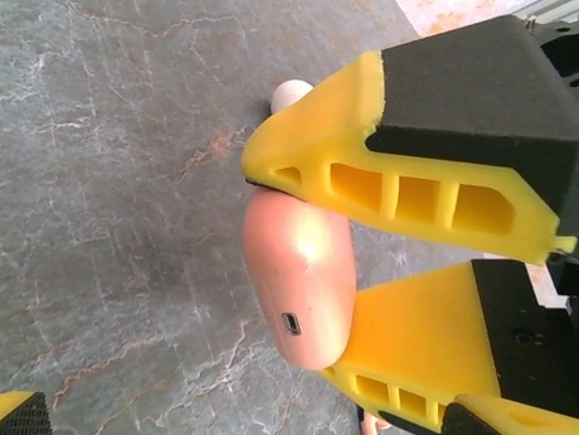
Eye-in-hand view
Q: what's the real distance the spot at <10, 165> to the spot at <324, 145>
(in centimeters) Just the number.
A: 7.9
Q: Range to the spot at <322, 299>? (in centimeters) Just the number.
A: 12.0
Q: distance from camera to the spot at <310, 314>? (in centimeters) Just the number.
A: 12.1
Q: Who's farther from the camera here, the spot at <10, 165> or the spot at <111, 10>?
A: spot at <111, 10>
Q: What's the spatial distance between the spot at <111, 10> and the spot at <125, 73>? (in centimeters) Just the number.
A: 2.4
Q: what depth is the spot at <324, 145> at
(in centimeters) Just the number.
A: 10.0
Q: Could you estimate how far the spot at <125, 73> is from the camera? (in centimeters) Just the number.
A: 16.6
